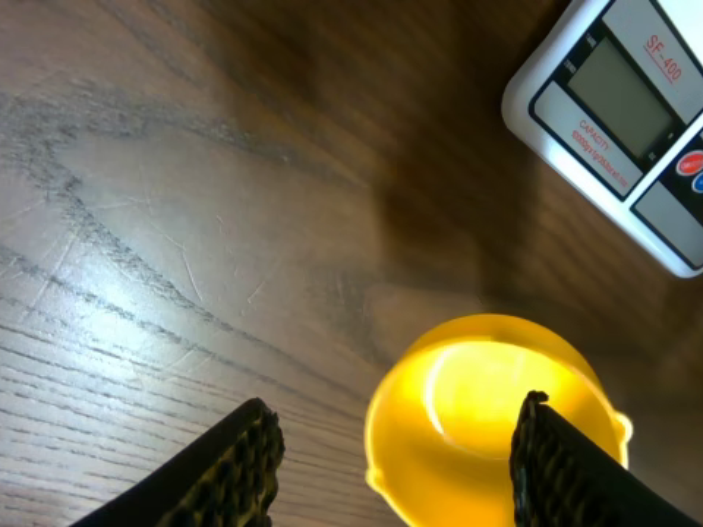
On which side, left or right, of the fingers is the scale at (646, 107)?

right

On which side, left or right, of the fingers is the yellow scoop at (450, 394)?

right

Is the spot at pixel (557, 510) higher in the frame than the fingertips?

no

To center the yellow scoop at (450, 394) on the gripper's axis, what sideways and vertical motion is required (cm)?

right by 1.6 centimetres / down by 2.6 centimetres

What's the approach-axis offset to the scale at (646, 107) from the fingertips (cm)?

12.0 centimetres

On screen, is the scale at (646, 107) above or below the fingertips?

above

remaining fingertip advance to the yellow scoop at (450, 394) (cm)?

4.0 centimetres

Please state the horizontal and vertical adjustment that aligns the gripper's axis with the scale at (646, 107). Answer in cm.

right by 9.5 centimetres / up by 4.6 centimetres

